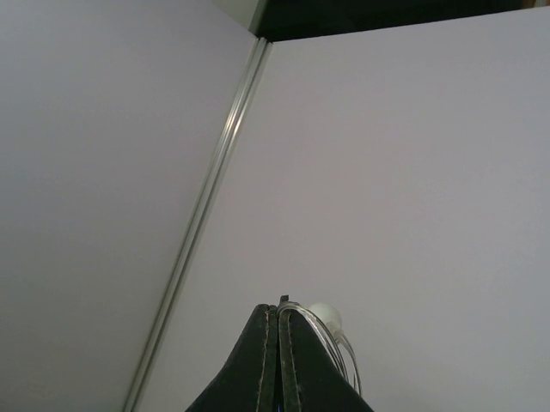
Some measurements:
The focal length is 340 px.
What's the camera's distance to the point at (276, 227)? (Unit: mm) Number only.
606
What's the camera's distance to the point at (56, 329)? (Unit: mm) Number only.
653
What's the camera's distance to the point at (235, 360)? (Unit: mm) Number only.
63
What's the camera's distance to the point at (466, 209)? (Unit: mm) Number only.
389
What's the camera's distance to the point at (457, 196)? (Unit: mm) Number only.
398
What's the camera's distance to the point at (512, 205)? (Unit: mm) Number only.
356
